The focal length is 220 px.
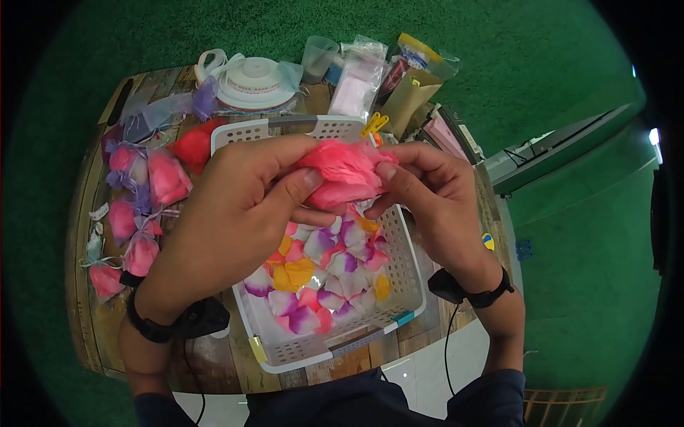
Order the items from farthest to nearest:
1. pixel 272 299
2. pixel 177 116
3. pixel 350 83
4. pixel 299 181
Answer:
pixel 350 83, pixel 177 116, pixel 272 299, pixel 299 181

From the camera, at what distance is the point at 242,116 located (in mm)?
375

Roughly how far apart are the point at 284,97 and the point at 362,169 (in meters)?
0.380

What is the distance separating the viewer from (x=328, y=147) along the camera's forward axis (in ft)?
0.435

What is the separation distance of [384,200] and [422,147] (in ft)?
0.200

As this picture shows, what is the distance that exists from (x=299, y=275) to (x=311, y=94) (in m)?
0.400

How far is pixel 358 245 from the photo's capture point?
36.2 cm

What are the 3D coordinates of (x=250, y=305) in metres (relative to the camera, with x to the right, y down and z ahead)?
(-0.121, 0.126, 0.286)

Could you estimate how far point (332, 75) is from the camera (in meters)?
0.463

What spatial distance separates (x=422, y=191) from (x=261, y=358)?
0.240 m

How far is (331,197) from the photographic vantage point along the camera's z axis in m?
0.152

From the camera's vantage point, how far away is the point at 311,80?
1.481 feet

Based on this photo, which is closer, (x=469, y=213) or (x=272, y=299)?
(x=469, y=213)

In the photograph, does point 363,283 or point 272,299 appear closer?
point 272,299

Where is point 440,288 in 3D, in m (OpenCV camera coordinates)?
(0.135, 0.088, 0.245)

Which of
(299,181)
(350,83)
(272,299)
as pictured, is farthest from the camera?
(350,83)

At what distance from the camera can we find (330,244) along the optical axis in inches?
13.55

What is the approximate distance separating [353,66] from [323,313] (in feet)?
1.688

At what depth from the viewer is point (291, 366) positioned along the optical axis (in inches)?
8.37

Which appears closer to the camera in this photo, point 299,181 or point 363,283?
point 299,181

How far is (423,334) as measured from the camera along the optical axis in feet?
1.233

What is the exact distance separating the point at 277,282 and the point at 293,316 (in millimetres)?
58

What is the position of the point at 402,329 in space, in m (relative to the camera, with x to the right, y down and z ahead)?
(0.128, 0.206, 0.360)
